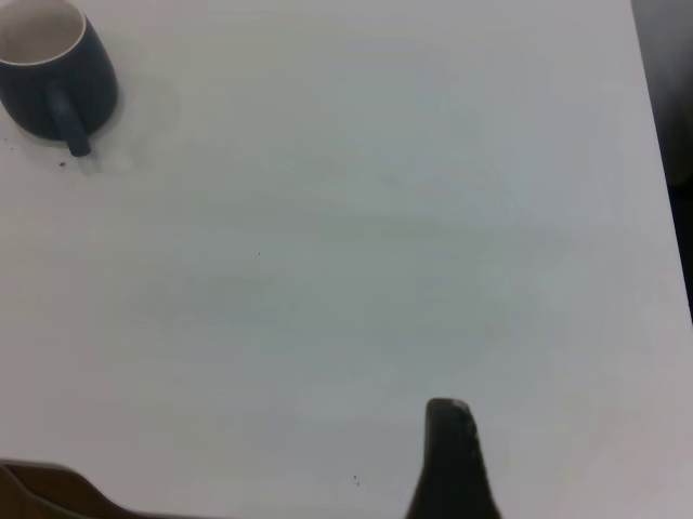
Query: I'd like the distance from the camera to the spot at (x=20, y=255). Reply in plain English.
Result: 512 mm from the camera.
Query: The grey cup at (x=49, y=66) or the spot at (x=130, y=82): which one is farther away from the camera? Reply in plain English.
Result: The spot at (x=130, y=82), by depth.
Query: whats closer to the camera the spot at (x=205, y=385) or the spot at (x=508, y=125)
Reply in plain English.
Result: The spot at (x=205, y=385) is nearer.
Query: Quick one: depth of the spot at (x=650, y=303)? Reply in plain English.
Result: 513 mm.
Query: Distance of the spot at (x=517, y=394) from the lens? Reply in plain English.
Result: Roughly 476 mm from the viewpoint.
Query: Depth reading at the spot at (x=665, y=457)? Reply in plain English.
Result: It's 458 mm away.
